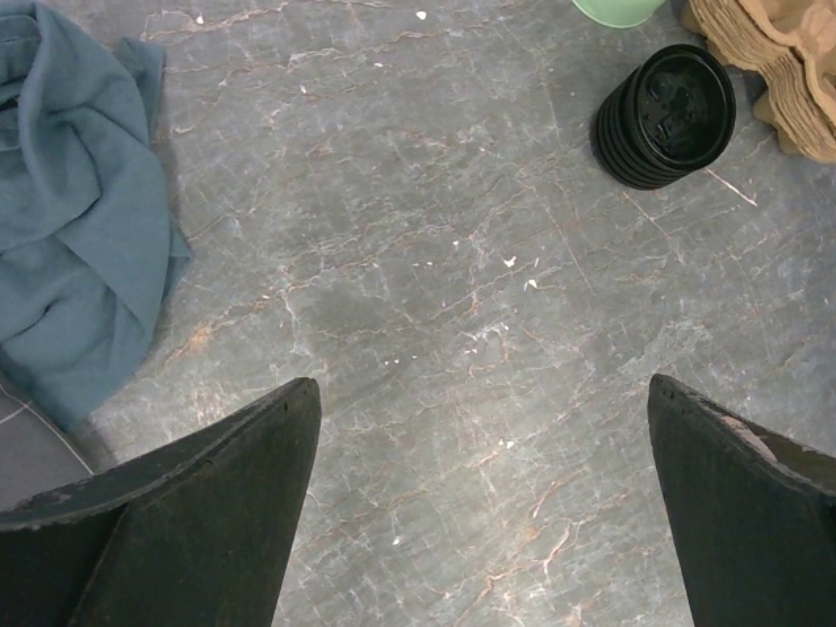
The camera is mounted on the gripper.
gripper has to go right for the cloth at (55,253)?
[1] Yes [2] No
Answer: [2]
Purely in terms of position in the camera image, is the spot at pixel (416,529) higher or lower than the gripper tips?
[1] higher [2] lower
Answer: [2]
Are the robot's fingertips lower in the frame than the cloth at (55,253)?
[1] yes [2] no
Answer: [1]
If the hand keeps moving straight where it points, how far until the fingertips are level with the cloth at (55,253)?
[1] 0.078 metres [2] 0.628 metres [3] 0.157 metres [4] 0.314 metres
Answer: [3]
